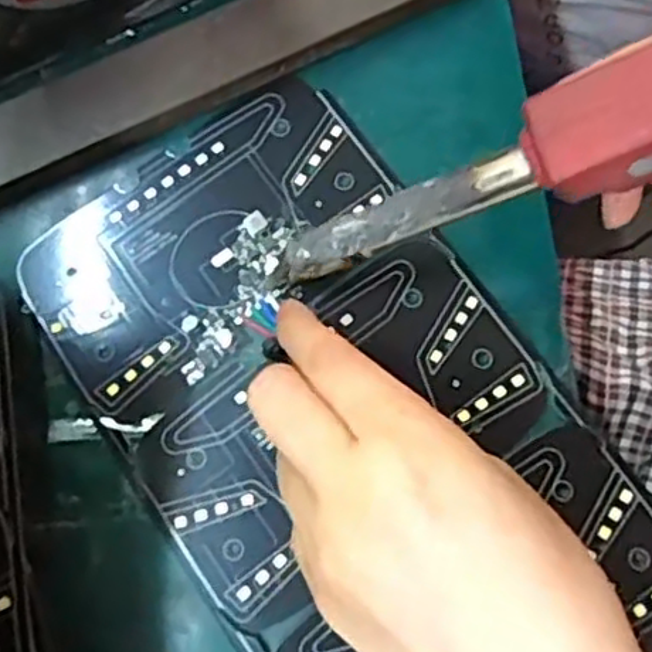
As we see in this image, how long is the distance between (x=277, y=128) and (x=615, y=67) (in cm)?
13.2

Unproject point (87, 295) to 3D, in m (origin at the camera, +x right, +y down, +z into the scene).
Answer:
(-0.086, -0.012, 0.300)

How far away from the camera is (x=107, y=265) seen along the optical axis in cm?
30.1

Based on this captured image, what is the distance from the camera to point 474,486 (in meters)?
0.220

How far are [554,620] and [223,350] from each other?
5.40 inches

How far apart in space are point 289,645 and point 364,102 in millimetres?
188

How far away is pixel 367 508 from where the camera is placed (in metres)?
0.225

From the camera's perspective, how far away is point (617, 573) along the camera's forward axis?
11.09 inches

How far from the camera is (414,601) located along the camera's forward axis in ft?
0.732

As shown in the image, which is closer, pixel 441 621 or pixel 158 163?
pixel 441 621

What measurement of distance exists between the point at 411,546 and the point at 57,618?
0.435ft

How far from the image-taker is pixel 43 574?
28.6 cm

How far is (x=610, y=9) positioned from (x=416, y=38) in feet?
1.655

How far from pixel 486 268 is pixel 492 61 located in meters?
0.079

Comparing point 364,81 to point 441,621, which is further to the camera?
point 364,81

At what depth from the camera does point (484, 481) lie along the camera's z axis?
22.2cm

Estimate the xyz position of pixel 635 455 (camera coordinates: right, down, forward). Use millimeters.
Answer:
(139, 56, 386)

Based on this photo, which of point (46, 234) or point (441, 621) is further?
point (46, 234)

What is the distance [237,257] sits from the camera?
0.299m

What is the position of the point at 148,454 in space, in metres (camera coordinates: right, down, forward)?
(-0.060, 0.042, 0.290)

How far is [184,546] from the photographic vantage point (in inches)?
11.18
